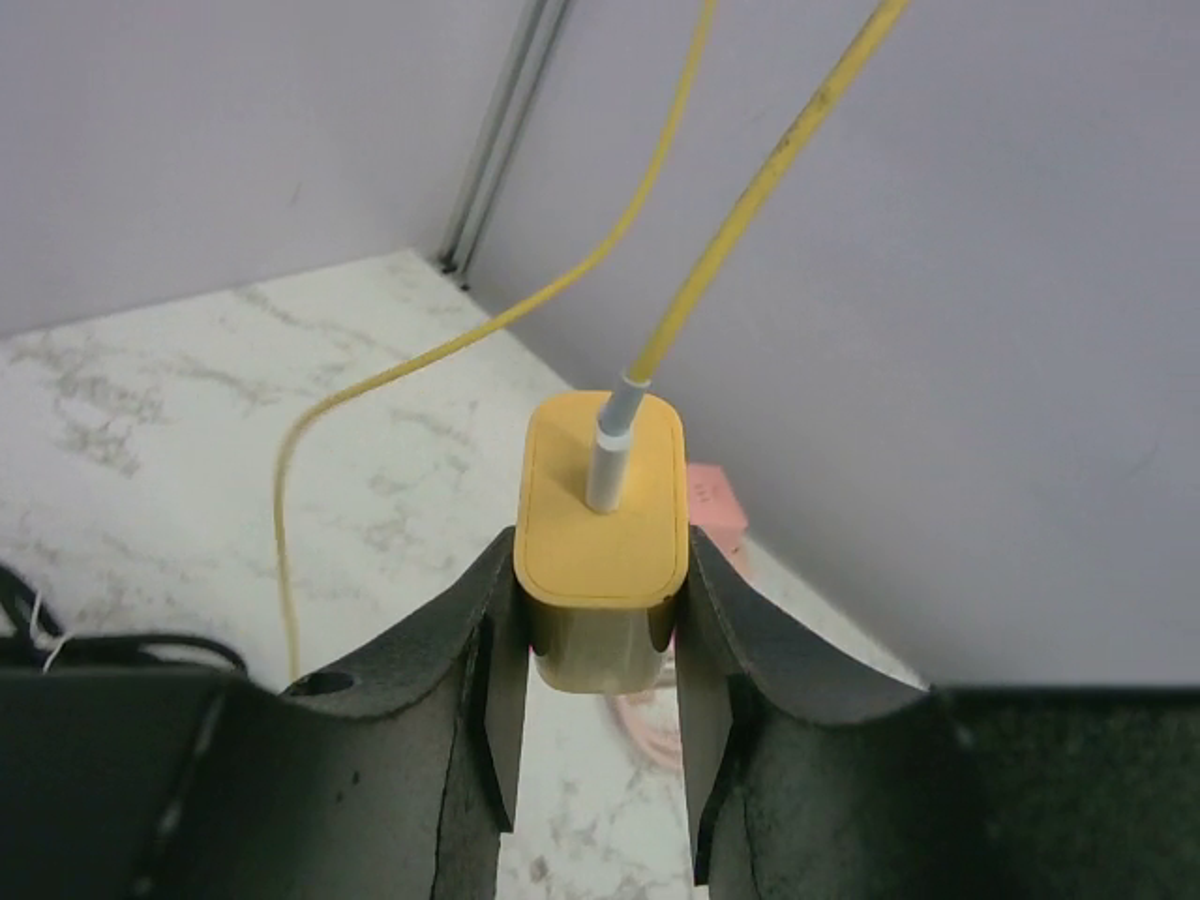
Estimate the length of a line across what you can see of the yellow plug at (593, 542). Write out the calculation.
Actual size: about 2.8 cm
Endpoints: (516, 542), (687, 542)
Size in pixels = 687 - 516 = 171 px
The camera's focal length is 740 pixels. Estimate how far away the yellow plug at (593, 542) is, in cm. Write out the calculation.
Distance = focal length * actual size / size in pixels = 740 * 2.8 / 171 = 12.1 cm
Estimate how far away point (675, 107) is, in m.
0.612
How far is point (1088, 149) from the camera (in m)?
0.498
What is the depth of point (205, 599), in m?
0.415
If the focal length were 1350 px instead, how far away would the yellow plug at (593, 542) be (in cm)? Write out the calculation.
Distance = focal length * actual size / size in pixels = 1350 * 2.8 / 171 = 22.1 cm
